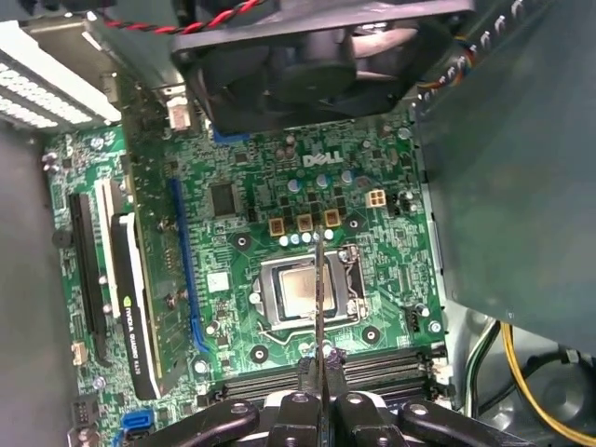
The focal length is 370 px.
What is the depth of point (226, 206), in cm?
24.3
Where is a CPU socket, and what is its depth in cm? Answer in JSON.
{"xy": [284, 286], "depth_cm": 24.0}
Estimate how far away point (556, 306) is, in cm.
15.0
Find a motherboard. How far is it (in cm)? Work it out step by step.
Location: (184, 235)
Edge pixels: (62, 270), (428, 233)
Span in the image = √((428 - 62)² + (270 - 233)²) = 368 px
Physical span ≈ 24.4 cm
Depth = focal length · physical span / span in the image = 370 · 24.4 / 368 = 24.5 cm
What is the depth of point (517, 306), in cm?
17.7
